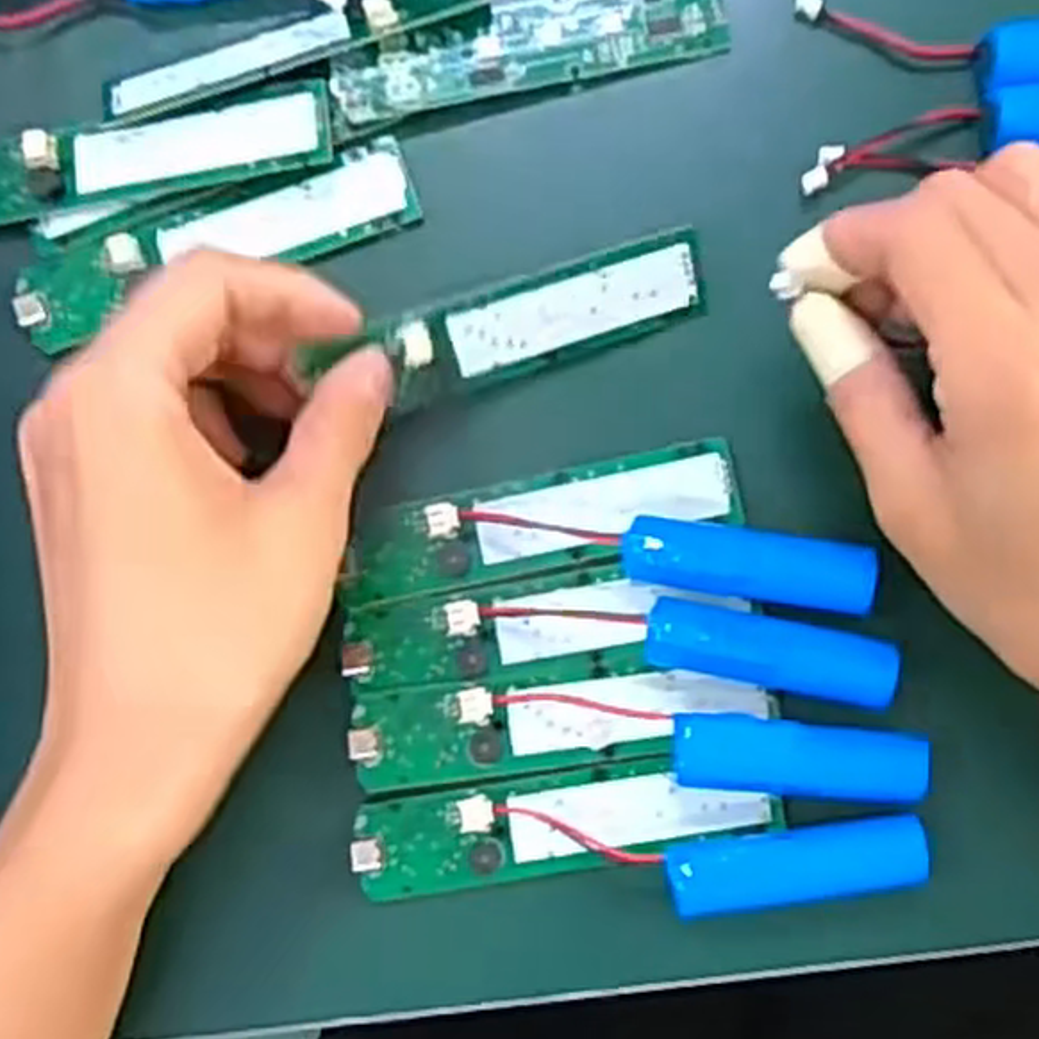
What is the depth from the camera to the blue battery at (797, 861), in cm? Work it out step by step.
Opposite edges: (667, 885), (930, 850)
Actual size across the view: about 7.1 cm
Size in the image = sqrt((930 - 667)^2 + (885 - 850)^2) = 265 px
Focal length: about 1270 px
Distance = focal length * actual size / size in the image = 1270 * 7.1 / 265 = 34.0 cm
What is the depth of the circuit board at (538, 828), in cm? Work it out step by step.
Opposite edges: (350, 863), (779, 803)
Actual size across the view: about 11.7 cm
Size in the image = sqrt((779 - 350)^2 + (863 - 803)^2) = 433 px
Distance = focal length * actual size / size in the image = 1270 * 11.7 / 433 = 34.3 cm
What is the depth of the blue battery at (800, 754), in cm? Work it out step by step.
Opposite edges: (671, 748), (931, 776)
Actual size across the view: about 7.0 cm
Size in the image = sqrt((931 - 671)^2 + (776 - 748)^2) = 262 px
Distance = focal length * actual size / size in the image = 1270 * 7.0 / 262 = 33.9 cm
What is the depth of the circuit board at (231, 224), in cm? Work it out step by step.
Opposite edges: (13, 316), (408, 169)
Actual size across the view: about 11.9 cm
Size in the image = sqrt((408 - 13)^2 + (316 - 169)^2) = 421 px
Distance = focal length * actual size / size in the image = 1270 * 11.9 / 421 = 35.9 cm
